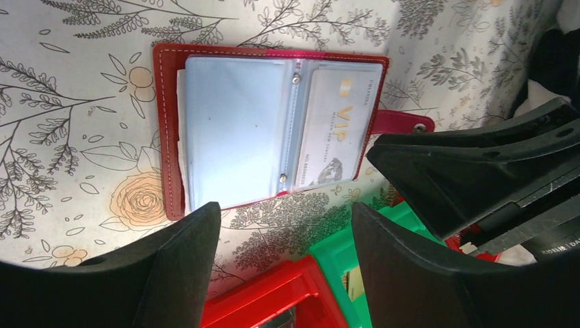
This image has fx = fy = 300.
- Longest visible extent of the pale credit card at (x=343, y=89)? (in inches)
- 3 in.
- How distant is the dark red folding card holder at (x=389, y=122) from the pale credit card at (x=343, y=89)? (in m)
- 0.07 m.
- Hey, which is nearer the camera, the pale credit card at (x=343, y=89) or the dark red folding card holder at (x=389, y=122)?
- The pale credit card.
